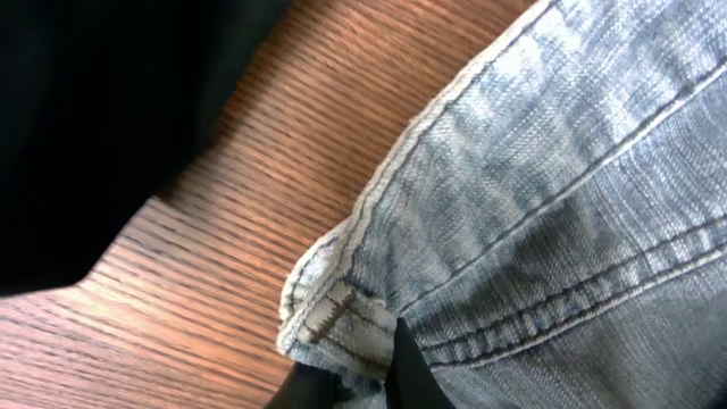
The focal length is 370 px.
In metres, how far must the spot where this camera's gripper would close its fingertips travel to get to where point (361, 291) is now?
0.017

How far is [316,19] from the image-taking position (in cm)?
8.4

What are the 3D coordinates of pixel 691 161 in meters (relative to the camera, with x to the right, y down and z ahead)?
(0.087, -0.012, 0.097)

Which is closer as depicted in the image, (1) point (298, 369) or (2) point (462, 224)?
(1) point (298, 369)

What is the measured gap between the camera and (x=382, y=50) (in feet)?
0.288

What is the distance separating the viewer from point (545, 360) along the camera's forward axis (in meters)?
0.103

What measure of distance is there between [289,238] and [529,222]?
0.062 m

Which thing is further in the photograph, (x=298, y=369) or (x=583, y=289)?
(x=583, y=289)

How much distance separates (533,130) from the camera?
0.090 metres

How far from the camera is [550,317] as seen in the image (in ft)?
0.330

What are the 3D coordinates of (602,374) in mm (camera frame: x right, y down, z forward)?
(69, 49, 106)

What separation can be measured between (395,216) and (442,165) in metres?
0.017

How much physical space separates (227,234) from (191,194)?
0.013m

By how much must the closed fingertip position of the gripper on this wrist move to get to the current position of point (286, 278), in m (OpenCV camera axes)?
(-0.019, -0.014, 0.002)

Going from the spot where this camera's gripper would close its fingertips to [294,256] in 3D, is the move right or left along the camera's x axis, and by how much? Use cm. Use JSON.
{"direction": "left", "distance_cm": 1.7}

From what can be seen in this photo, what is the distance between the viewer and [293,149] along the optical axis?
90mm

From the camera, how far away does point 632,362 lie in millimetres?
106

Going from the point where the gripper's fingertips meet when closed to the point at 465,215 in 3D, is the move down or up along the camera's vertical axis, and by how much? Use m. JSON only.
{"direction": "up", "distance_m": 0.031}

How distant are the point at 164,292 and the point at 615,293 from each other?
0.121 metres

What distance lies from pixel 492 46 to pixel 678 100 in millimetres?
51

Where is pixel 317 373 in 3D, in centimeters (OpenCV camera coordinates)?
(-0.8, 3.0, 6.5)

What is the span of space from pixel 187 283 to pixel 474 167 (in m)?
0.078

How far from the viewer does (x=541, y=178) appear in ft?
0.306

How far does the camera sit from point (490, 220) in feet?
0.308

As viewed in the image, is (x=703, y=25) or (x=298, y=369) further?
(x=703, y=25)
